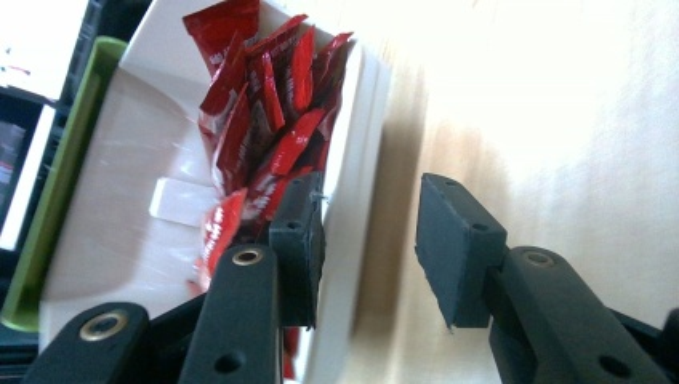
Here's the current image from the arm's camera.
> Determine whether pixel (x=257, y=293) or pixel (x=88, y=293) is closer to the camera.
pixel (x=257, y=293)
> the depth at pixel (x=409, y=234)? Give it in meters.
0.160 metres
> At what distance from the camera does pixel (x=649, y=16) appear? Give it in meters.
0.108 metres
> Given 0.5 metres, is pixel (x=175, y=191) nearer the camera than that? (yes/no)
yes
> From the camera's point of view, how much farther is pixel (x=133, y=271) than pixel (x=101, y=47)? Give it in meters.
0.031 metres
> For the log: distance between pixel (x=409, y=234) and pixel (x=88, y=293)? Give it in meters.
0.176 metres
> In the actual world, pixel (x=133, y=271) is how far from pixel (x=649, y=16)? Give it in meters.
0.263 metres
